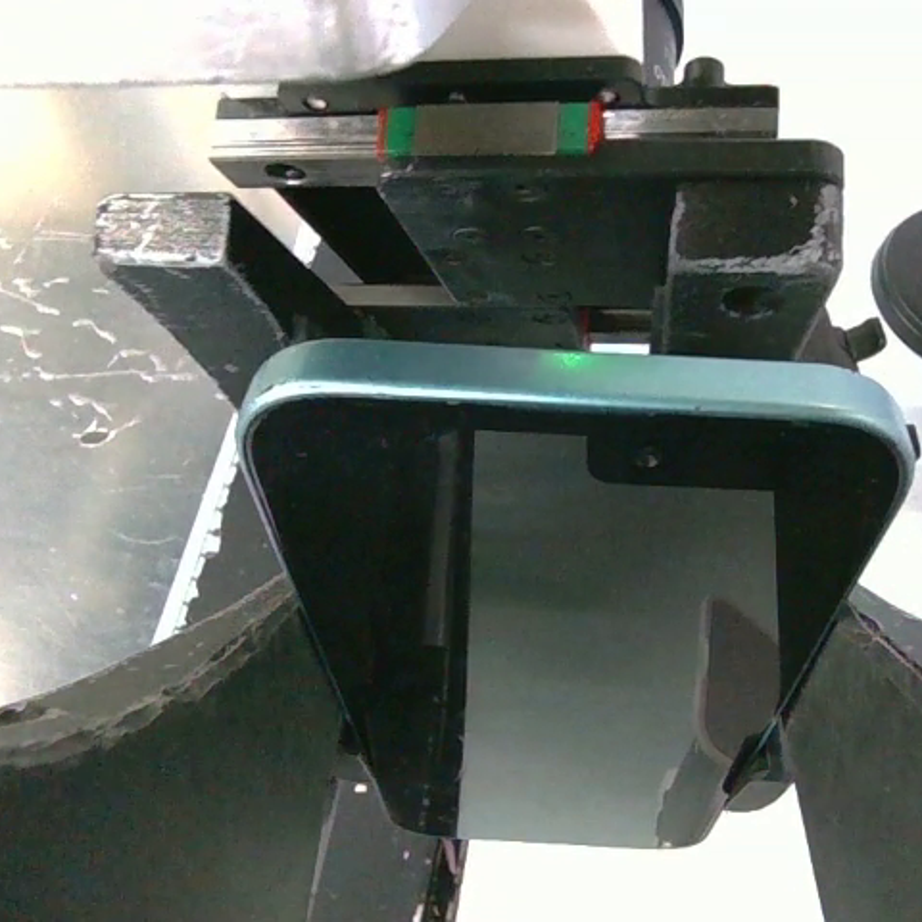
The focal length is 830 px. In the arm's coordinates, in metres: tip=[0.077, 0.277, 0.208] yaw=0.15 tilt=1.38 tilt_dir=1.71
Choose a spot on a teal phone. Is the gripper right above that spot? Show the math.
Teal phone: at (525, 500)
Where the gripper would land: (540, 751)
Gap right in the picture ≈ -0.006 m
Gap up in the picture ≈ -0.016 m (measured in the arm's xy plane; from this camera angle, the point appears above the landing spot)
Picture right, in the arm's axes = (cos(yaw), sin(yaw)) = (cos(0.15), sin(0.15)) = (0.989, 0.149)
Picture up, in the arm's axes = (-sin(yaw), cos(yaw)) = (-0.149, 0.989)
Move = gap right · picture right + gap up · picture up = -0.006 · (0.989, 0.149) + (-0.016) · (-0.149, 0.989) = (-0.004, -0.017) m
Goal = tip + move = (0.077, 0.277) + (-0.004, -0.017) = (0.073, 0.260) m
Distance to move = √((-0.004)² + (-0.017)²) = 0.017 m
Lined up (within 0.02 m)? 0.017 < 0.02, so yes
